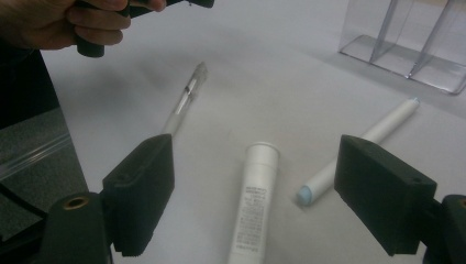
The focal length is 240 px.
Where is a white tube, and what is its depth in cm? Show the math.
Location: (254, 204)
Opposite edges: (240, 202), (269, 207)
Size in pixels = √((269 - 240)² + (207 - 202)²) = 29 px
Real size ≈ 1.8 cm
Distance from the camera = focal length · real size / size in pixels = 240 · 1.8 / 29 = 14.9 cm
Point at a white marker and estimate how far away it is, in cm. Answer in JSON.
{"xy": [390, 123], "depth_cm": 19.4}
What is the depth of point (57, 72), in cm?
32.2
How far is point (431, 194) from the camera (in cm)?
6.4
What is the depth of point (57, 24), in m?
0.217
